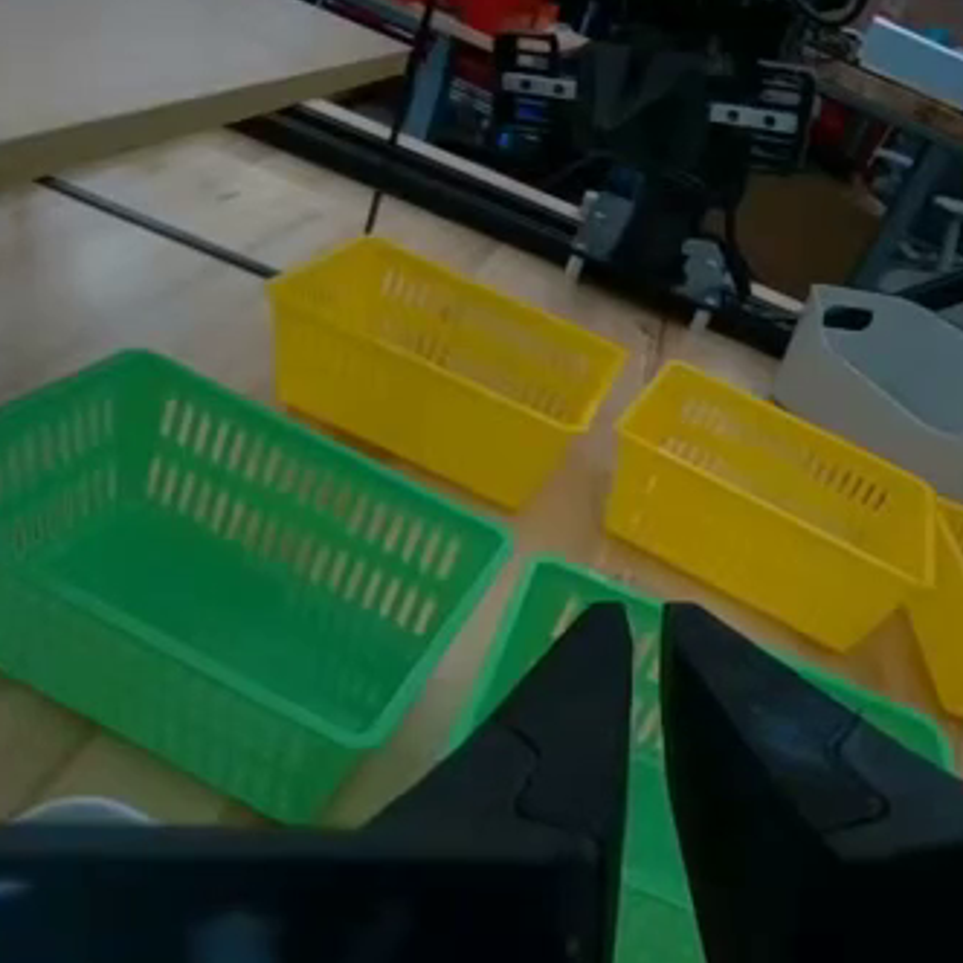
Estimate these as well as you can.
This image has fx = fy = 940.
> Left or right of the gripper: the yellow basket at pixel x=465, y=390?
Left, I think.
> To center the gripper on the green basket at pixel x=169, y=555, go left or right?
Should be left.
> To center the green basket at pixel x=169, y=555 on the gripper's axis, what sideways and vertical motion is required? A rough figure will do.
Move the gripper 15 cm left and 8 cm down.
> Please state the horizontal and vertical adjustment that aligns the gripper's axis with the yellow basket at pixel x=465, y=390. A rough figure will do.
Shift 6 cm left and 4 cm down.
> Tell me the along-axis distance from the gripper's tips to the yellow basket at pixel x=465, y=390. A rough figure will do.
29 cm ahead.
